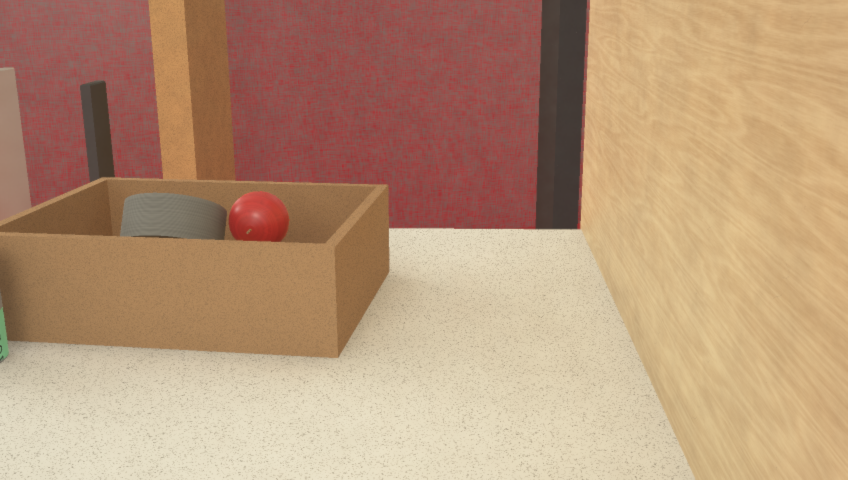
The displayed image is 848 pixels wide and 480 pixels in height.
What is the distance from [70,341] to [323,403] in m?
0.324

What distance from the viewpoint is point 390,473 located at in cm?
73.8

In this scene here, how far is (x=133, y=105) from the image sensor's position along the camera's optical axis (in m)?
3.761

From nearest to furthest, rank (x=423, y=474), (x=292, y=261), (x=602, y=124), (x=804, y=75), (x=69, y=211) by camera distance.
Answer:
(x=804, y=75) → (x=423, y=474) → (x=292, y=261) → (x=69, y=211) → (x=602, y=124)

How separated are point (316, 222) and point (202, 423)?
1.471 ft

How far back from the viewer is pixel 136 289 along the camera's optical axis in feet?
3.184

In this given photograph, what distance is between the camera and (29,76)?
3.625m

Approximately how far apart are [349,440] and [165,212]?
1.177 feet

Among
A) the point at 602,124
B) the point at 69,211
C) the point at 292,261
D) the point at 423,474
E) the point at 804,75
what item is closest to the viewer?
the point at 804,75

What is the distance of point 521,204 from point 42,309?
3.487 metres

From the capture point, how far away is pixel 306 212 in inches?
48.21

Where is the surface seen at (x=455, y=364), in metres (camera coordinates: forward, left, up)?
(0.947, -0.032, -0.128)

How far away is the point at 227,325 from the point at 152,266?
9.9 centimetres

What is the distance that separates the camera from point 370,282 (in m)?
1.116

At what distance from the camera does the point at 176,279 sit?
3.152 feet

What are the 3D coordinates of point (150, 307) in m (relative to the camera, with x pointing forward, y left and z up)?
(0.974, 0.290, -0.072)

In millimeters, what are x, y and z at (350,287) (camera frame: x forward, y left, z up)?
(1006, 80, -52)

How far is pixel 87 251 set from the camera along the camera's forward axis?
967 mm

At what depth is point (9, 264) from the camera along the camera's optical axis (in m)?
0.984

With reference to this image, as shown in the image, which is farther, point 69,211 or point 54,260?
point 69,211

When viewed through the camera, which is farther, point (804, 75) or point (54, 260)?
point (54, 260)

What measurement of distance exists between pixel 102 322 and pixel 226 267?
0.158 meters
